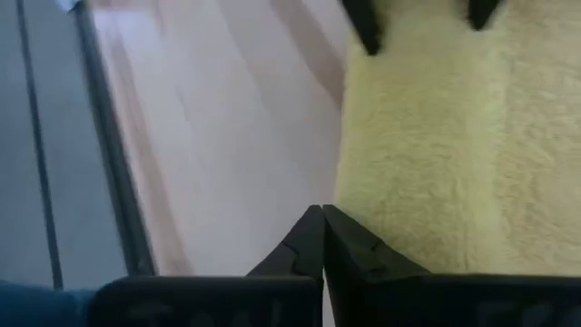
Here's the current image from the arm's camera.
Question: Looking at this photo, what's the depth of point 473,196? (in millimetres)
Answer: 101

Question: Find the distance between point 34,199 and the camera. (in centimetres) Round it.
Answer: 21

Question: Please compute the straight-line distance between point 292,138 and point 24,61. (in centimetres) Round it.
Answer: 27

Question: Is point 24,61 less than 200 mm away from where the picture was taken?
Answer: no

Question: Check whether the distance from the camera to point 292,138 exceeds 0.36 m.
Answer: no

